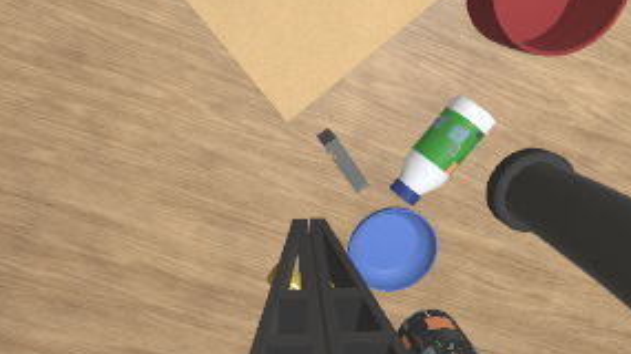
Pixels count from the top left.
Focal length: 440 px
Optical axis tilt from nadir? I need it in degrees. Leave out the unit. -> 19
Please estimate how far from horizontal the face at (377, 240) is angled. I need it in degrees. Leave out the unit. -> 0
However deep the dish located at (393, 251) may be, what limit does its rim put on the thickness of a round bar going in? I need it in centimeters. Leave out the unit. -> 9
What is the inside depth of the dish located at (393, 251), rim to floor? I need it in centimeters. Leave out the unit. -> 2
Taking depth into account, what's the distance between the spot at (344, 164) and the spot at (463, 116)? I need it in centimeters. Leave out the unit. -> 12
